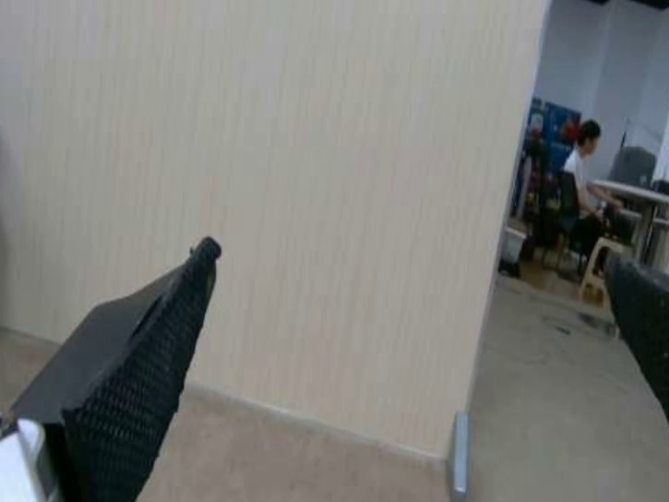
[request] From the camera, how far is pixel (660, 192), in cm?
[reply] Looks like 245.9 cm.
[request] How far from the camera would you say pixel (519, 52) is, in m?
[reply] That's 0.983 m.
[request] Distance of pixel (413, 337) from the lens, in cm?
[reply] It's roughly 106.6 cm from the lens.
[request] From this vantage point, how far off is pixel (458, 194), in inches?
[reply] Somewhere near 40.4 in.
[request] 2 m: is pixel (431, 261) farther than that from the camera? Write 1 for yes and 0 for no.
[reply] 0
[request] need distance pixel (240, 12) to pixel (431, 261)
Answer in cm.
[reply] It's about 60.4 cm.
